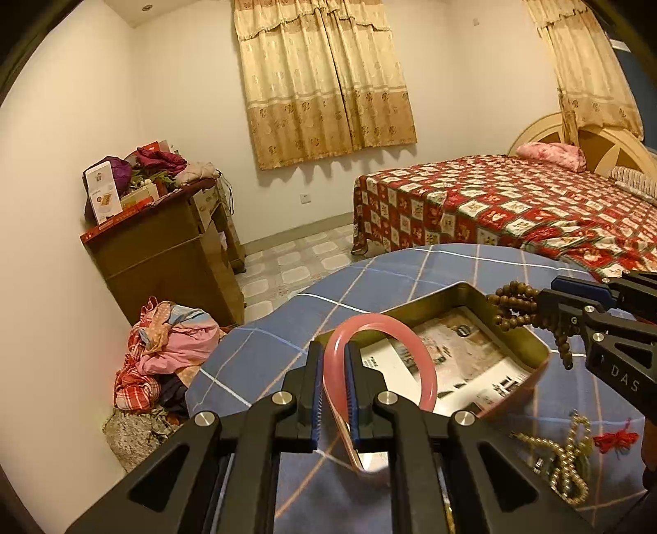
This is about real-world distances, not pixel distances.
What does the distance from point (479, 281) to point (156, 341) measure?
1.058 meters

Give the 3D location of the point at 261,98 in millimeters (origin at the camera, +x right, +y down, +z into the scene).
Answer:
(-570, -1512, 1607)

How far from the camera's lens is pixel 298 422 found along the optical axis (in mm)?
68

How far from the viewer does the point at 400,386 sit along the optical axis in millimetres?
233

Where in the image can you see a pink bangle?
(422, 361)

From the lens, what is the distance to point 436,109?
2044mm

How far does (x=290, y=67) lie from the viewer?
1.520 metres

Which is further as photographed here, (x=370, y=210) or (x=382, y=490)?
(x=370, y=210)

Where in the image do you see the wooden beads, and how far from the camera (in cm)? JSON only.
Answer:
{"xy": [513, 306], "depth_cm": 15.8}

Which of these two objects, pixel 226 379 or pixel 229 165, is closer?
pixel 226 379

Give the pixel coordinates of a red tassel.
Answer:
(616,439)

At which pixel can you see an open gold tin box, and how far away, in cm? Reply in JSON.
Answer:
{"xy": [435, 298], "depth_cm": 28.8}

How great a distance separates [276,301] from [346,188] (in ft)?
4.395

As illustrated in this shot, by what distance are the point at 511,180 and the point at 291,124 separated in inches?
67.33

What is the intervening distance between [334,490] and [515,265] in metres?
0.415

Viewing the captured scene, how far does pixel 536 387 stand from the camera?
0.179 m

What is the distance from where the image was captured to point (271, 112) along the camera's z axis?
1692mm

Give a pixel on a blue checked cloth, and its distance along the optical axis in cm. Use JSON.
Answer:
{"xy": [369, 270], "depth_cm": 41.4}

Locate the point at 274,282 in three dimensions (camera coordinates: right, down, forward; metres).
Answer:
(-0.390, -0.002, 1.732)

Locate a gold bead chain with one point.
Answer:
(566, 460)

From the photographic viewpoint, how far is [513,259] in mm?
361

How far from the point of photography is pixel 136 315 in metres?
1.006

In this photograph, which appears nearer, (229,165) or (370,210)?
(370,210)
